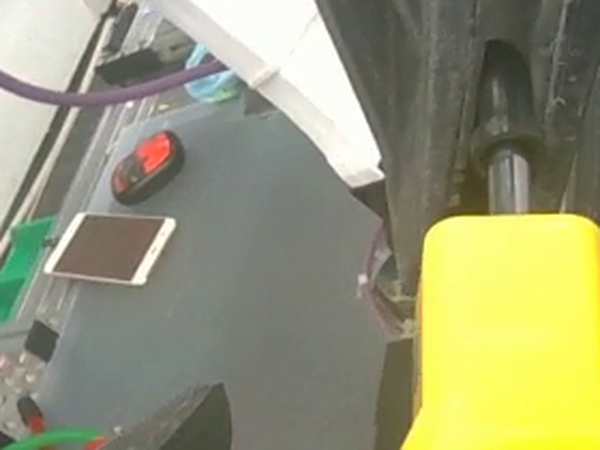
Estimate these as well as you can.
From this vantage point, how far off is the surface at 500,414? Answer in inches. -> roughly 3.8 inches
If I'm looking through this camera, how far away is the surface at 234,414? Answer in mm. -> roughly 696 millimetres
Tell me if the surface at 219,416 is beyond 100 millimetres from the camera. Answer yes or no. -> yes
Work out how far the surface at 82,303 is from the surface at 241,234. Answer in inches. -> roughly 7.4 inches
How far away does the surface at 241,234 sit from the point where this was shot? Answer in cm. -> roughly 82.7 centimetres
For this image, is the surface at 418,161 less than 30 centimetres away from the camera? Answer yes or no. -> yes
